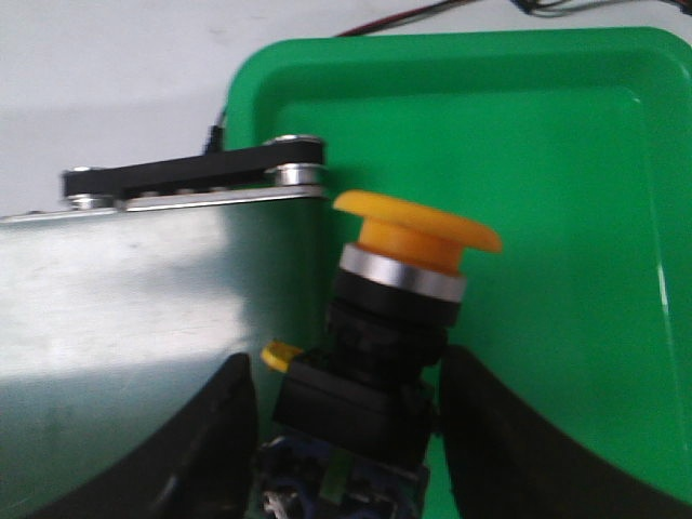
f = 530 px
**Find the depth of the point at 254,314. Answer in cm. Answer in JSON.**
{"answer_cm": 21.6}

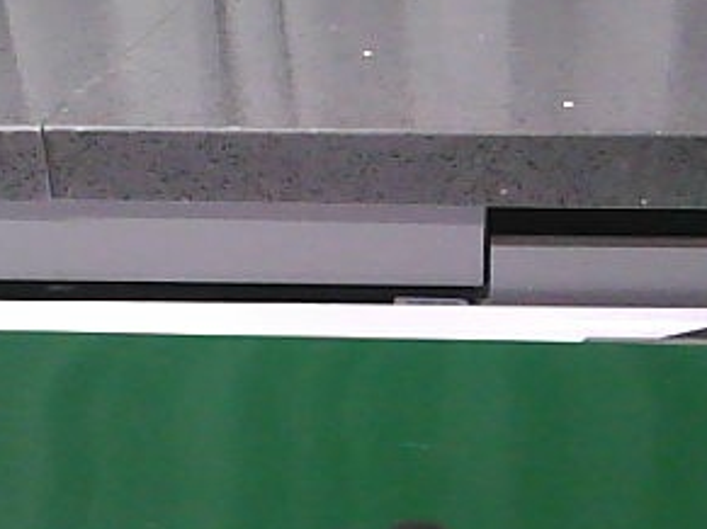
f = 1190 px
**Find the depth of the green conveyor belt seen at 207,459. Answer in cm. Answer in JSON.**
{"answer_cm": 36.4}

